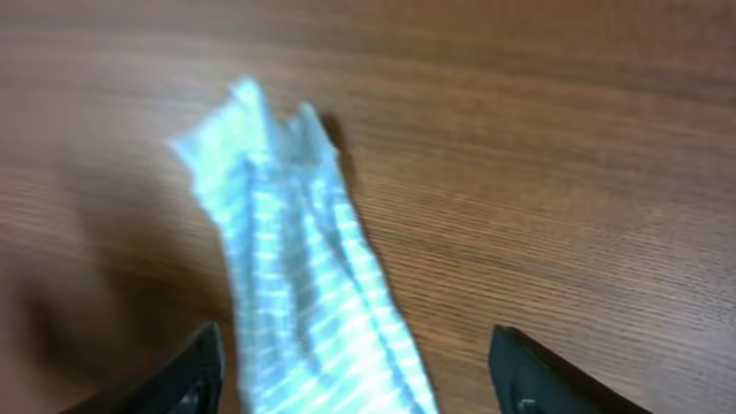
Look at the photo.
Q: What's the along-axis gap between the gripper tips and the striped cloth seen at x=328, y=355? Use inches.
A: 3.1in
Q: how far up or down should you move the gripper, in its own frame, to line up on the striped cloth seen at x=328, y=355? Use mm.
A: 88mm down
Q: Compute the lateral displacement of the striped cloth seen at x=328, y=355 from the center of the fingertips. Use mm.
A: 20mm left
